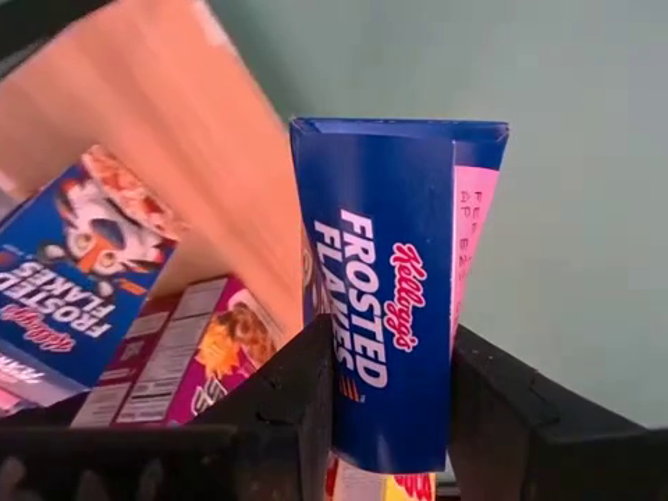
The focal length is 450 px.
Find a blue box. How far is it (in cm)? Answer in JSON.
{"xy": [383, 334], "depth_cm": 8.2}
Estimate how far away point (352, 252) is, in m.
0.080
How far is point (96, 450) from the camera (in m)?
0.035
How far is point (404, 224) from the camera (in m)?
0.077
